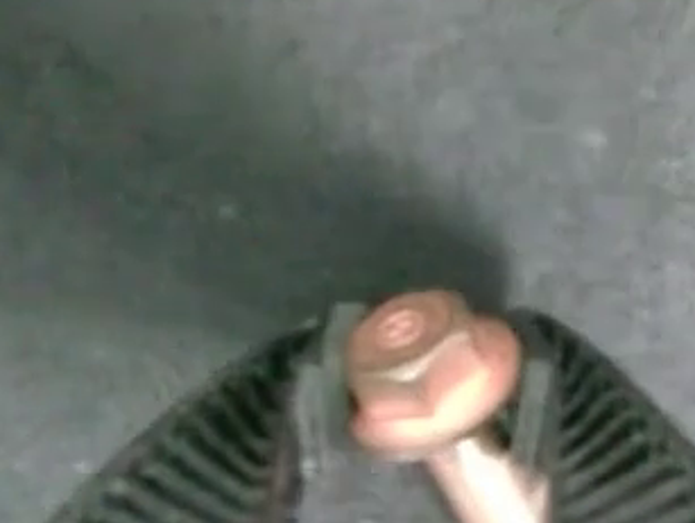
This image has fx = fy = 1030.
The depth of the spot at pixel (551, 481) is 95 mm.
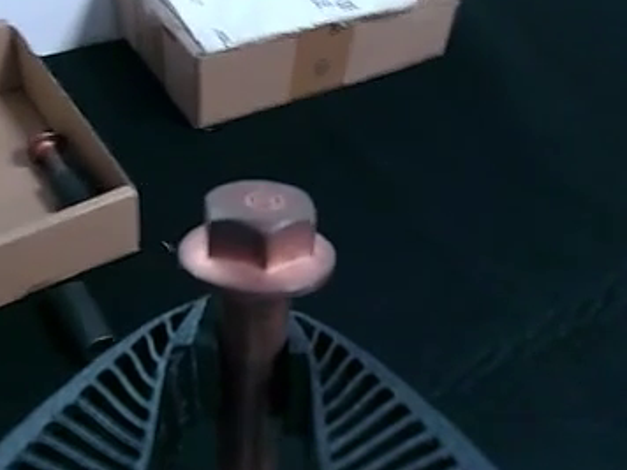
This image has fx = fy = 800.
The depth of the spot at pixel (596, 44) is 464 mm.
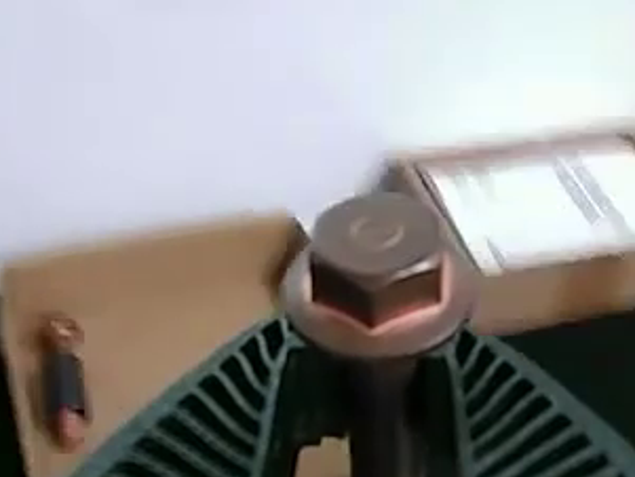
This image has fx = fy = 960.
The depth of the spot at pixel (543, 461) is 94 mm.
